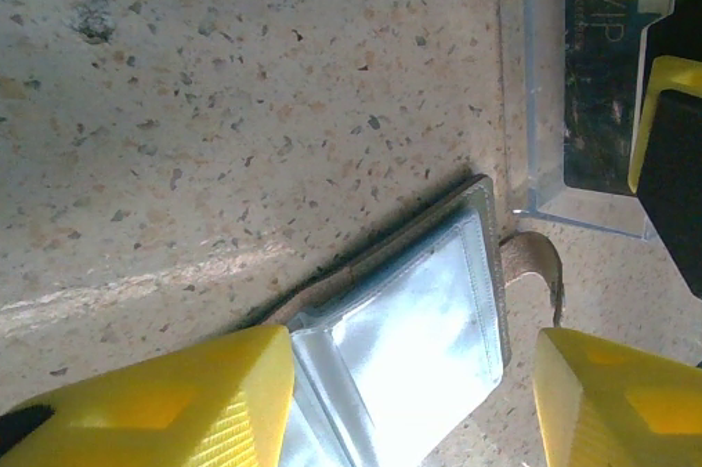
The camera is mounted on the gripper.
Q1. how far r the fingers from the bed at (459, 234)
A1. Not in the image.

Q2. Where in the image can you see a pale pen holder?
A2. No pale pen holder visible.

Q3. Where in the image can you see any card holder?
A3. (405, 337)

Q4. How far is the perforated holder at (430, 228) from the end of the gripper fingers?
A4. Not found.

